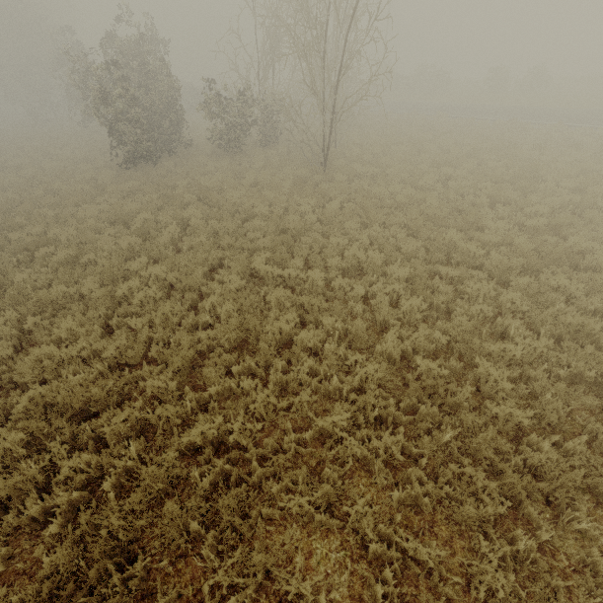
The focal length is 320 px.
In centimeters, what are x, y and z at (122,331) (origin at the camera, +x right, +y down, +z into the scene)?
(-397, 65, 694)

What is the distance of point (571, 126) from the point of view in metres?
20.7

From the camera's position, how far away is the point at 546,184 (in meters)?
11.9

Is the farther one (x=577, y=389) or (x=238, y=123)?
(x=238, y=123)

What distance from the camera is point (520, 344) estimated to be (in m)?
5.85

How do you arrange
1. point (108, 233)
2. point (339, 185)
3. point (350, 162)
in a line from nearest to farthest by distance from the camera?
point (108, 233), point (339, 185), point (350, 162)

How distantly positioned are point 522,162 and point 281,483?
56.0 feet

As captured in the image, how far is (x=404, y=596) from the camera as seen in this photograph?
3505 mm

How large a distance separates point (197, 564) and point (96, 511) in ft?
4.91

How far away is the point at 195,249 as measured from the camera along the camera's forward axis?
9430 millimetres

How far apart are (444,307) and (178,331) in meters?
6.01

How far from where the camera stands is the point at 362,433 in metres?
4.68

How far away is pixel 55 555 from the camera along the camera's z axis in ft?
11.6

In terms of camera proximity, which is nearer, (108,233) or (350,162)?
(108,233)

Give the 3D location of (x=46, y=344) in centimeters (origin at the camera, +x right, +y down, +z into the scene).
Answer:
(-541, 91, 662)

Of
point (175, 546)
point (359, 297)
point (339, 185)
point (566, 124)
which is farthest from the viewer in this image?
point (566, 124)

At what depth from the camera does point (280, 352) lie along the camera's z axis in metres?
6.44

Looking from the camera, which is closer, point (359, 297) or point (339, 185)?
point (359, 297)

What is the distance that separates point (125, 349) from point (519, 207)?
12.3 m

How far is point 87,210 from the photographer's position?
38.9 ft

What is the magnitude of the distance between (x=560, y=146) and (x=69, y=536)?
2384cm

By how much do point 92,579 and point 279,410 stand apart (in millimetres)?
3005
